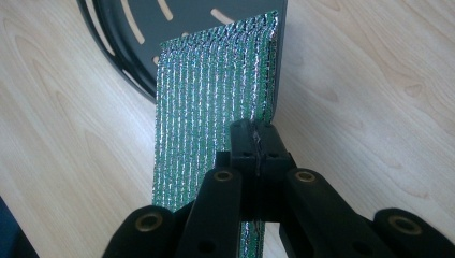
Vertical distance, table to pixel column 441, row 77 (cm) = 0.0
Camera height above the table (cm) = 23.6
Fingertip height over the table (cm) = 12.3
